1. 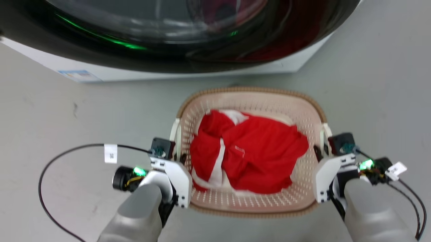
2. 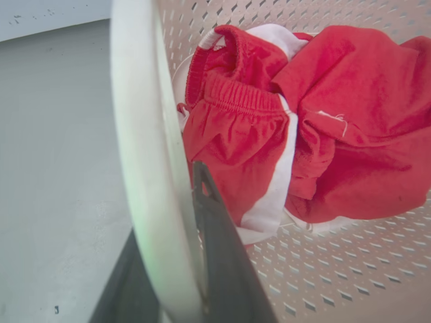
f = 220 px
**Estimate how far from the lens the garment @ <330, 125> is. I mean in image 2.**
About 20.3 centimeters

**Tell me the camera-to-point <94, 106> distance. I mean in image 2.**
About 31.3 centimeters

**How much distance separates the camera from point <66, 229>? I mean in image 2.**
About 30.7 centimeters

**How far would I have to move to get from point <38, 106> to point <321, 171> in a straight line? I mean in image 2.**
About 37.6 centimeters

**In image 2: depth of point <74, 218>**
About 30.9 centimeters

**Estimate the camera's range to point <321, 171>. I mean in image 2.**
About 21.3 centimeters

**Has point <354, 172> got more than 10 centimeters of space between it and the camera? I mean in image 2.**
Yes

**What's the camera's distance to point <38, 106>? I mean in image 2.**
About 29.3 centimeters

